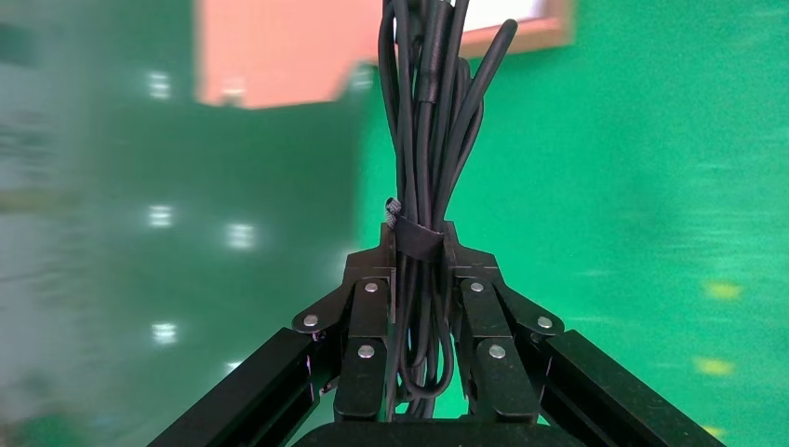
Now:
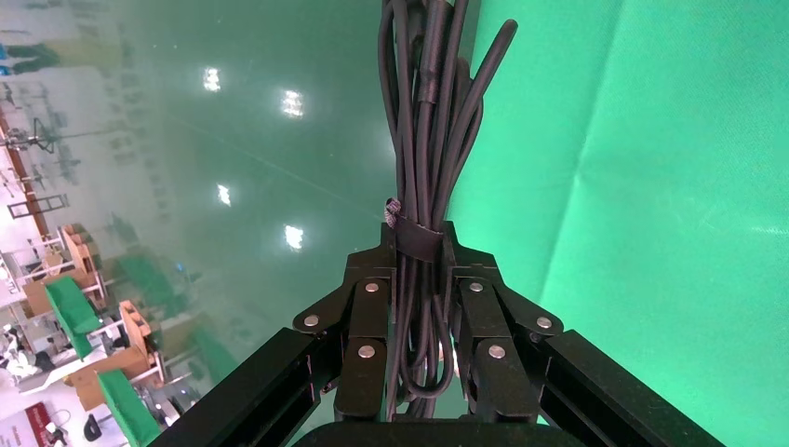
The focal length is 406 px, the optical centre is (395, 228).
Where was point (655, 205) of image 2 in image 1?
hidden
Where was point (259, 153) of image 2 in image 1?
[96, 286]
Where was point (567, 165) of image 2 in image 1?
hidden
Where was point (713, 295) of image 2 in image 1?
hidden
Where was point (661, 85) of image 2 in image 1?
hidden
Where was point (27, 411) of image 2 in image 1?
out of view
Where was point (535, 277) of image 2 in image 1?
hidden
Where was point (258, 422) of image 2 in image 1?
on the gripper
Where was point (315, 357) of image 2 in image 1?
on the gripper
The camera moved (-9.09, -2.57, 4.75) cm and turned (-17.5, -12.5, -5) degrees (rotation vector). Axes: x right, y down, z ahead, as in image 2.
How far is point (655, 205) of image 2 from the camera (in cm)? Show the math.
Match in image 1: hidden, so can't triangulate
Estimated depth ≈ 30.7 cm
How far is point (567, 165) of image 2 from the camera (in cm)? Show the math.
Match in image 1: hidden, so can't triangulate
Estimated depth ≈ 33.7 cm
